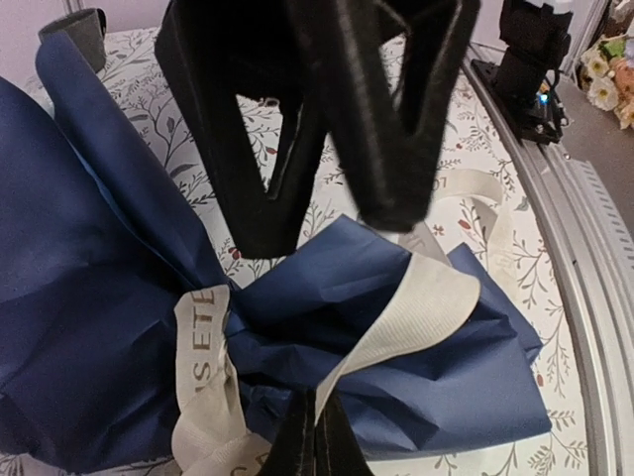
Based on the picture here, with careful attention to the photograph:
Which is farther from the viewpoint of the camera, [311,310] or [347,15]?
[311,310]

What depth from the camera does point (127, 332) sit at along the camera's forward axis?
11.1 cm

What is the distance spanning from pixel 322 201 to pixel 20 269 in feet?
0.659

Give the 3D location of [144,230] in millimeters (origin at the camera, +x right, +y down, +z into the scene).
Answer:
(-77, -1, 141)

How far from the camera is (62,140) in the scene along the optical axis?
13.7 centimetres

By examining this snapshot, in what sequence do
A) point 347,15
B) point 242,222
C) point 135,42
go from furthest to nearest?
point 135,42 > point 242,222 > point 347,15

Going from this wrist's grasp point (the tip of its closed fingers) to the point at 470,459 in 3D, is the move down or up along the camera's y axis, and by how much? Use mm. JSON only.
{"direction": "down", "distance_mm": 72}

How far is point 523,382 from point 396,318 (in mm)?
78

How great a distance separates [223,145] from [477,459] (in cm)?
19.5

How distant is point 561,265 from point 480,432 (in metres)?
0.190

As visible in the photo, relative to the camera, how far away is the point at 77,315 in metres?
0.115

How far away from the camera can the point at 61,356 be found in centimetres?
10.3

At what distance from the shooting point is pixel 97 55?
36.0cm

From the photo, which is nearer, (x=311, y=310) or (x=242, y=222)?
(x=242, y=222)

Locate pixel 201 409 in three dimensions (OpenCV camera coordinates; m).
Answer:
(-0.036, 0.056, 0.094)

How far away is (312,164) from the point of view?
10.1 centimetres

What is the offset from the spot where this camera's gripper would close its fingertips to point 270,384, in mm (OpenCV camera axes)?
(-17, 7, 29)

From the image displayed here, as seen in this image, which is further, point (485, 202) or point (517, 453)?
point (485, 202)

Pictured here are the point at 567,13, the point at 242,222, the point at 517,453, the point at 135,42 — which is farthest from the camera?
the point at 135,42

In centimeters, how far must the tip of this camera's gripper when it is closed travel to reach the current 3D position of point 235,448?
2.8

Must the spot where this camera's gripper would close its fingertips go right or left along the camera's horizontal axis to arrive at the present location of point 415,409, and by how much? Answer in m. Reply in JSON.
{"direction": "right", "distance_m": 0.035}

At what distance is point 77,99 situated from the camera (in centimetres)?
13.8

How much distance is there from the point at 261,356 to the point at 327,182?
0.545 ft

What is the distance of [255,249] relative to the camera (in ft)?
0.265

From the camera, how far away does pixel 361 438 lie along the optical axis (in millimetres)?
108

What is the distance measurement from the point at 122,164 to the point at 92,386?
9.8cm

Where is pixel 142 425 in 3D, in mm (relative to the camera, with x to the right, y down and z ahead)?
(-72, 80, 113)
